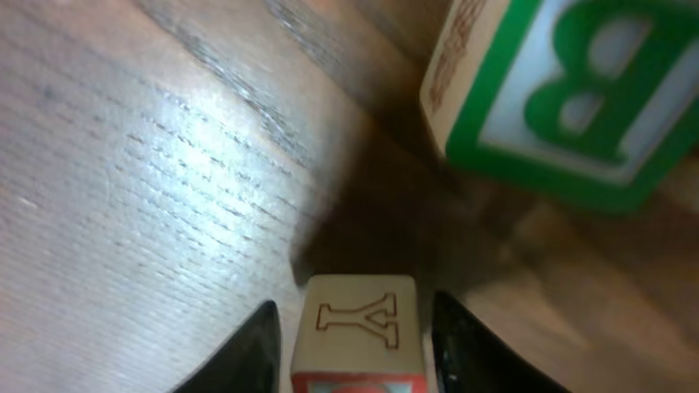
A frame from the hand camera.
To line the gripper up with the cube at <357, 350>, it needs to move 0.3 cm right.
